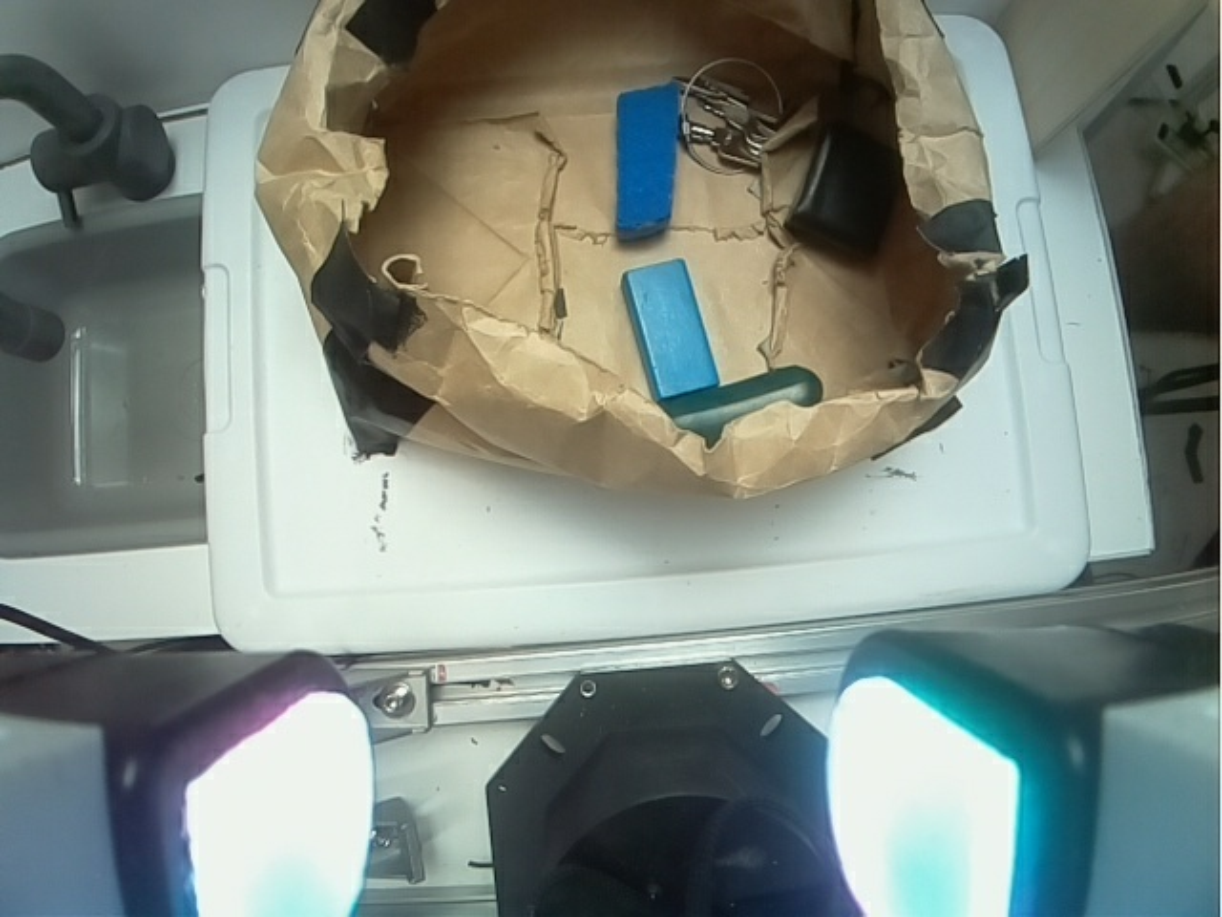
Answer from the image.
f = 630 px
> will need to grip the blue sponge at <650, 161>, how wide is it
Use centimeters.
2.7
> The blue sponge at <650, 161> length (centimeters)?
7.2
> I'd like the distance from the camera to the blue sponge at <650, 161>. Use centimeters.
29.0
